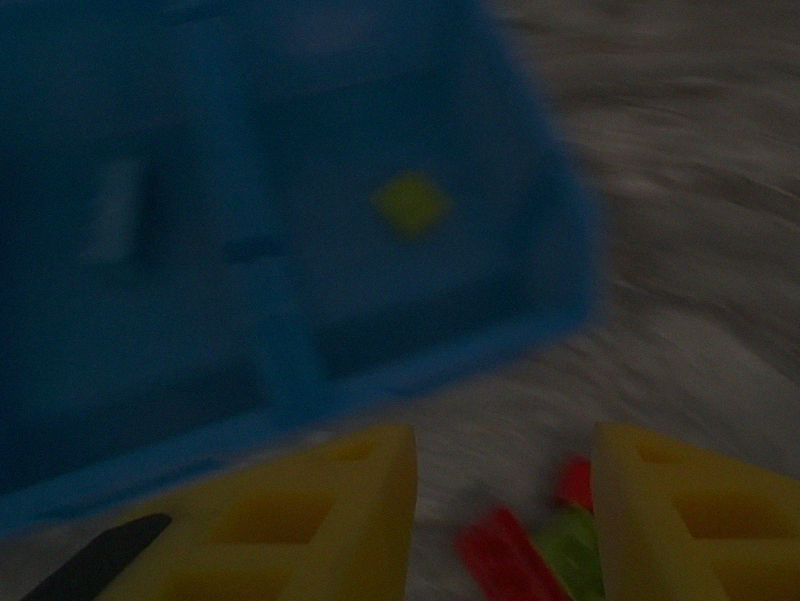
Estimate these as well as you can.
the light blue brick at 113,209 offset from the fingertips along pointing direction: 0.23m
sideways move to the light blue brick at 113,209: Left 0.21m
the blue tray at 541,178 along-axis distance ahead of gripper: 0.23m
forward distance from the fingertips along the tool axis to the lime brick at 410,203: 0.28m
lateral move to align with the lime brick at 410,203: Left 0.06m
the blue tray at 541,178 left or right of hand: Right
